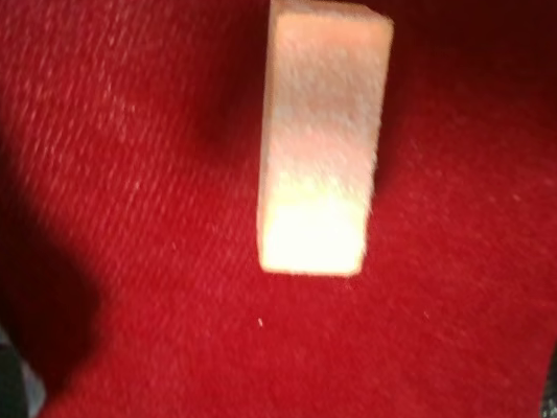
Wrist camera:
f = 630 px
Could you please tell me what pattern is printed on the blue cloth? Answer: The cloth is red, not blue.
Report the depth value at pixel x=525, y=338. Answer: 221 mm
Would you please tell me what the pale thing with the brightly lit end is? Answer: It looks like a rectangular block, possibly made of wood.
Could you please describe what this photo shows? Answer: A pale, peach-coloured rectangular block lies on a red, fabric-like surface. One end of it is brightly lit, and dark shadows fall across parts of the surface. The picture is a little blurry.
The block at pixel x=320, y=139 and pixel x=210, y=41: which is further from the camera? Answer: Pixel x=210, y=41
